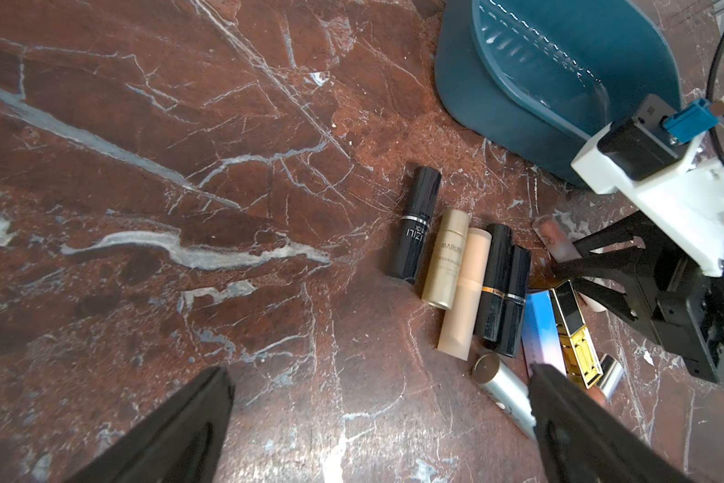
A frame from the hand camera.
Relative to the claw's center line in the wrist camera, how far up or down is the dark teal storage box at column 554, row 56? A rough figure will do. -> 3 inches up
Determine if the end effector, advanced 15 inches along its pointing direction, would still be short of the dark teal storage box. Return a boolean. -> false
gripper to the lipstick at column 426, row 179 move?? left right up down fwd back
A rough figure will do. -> 1 inch to the right / 0 inches up / 5 inches forward
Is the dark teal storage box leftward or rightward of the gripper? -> right
